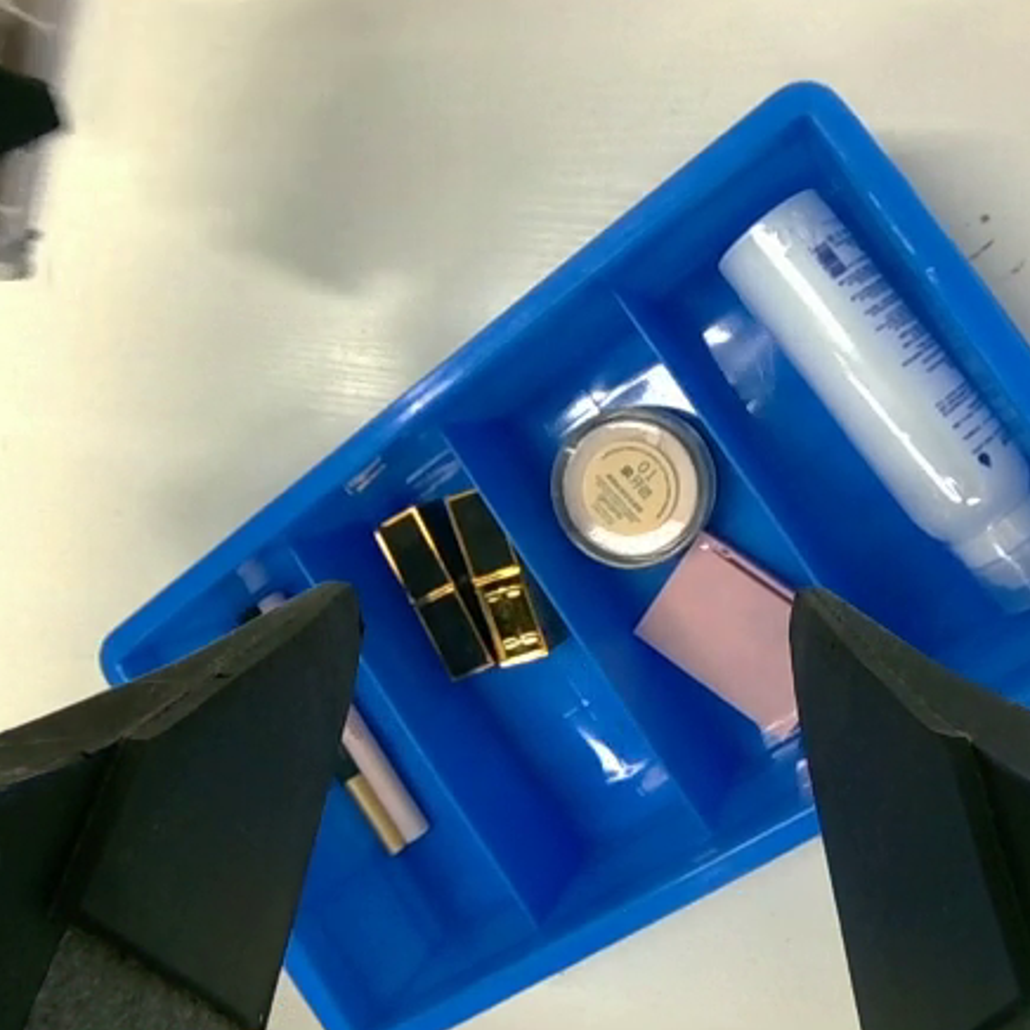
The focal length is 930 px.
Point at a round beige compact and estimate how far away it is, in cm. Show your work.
Position in the image: (636, 480)
Endpoints: (553, 487), (714, 487)
Size in the image = 714 - 553 = 161 px
Real size ≈ 6.2 cm
Distance = focal length · real size / size in the image = 930 · 6.2 / 161 = 35.8 cm
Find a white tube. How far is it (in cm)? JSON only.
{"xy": [872, 362], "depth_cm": 30.9}
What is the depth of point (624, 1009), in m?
0.415
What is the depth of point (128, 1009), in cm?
8.2
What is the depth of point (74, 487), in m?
0.467
